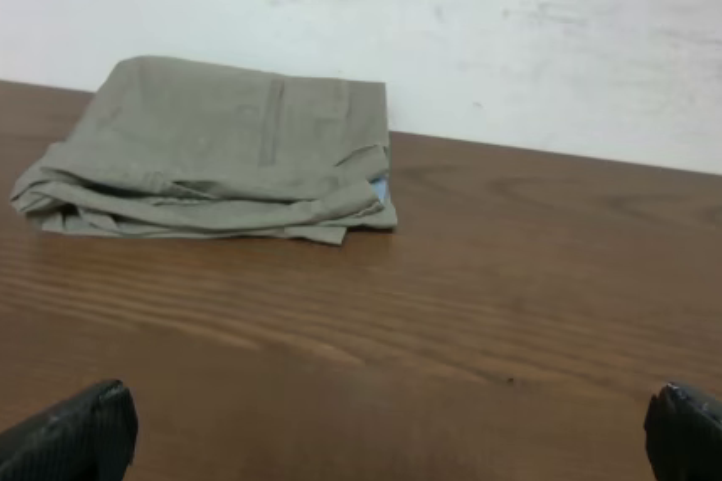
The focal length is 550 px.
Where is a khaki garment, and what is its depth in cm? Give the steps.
Pixel: (211, 150)
Edge pixels: (54, 144), (387, 155)
Size in pixels = √((387 − 54)² + (155 − 144)²) = 333 px
Physical size ≈ 27.4 cm
Distance = focal length × physical size ÷ size in pixels = 550 × 27.4 ÷ 333 = 45.3 cm
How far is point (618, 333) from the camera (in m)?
0.37
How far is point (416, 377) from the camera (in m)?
0.32
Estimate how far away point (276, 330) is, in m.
0.34
